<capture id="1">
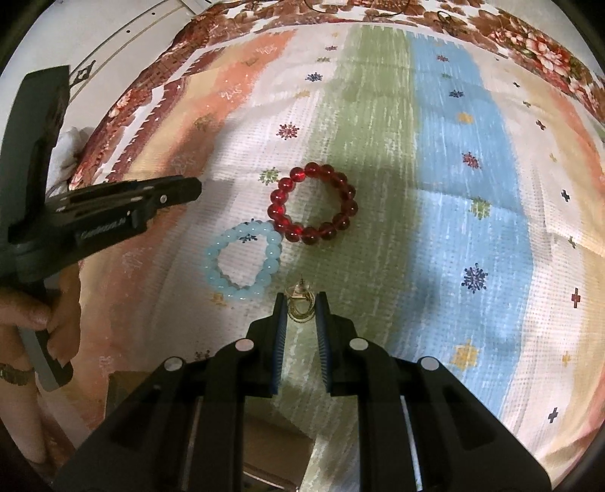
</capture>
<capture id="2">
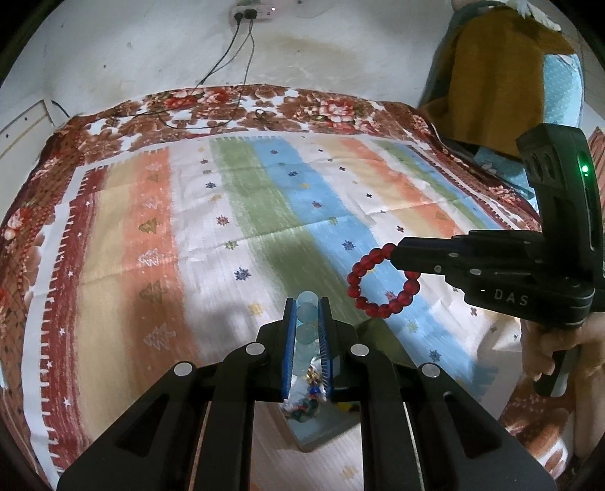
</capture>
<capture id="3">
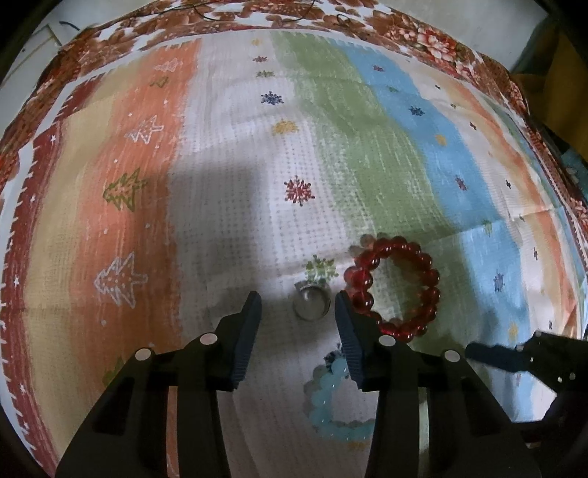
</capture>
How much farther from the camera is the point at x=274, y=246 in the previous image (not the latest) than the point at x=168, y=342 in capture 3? 26.2cm.
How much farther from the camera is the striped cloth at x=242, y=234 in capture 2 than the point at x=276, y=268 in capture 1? 19.5cm.
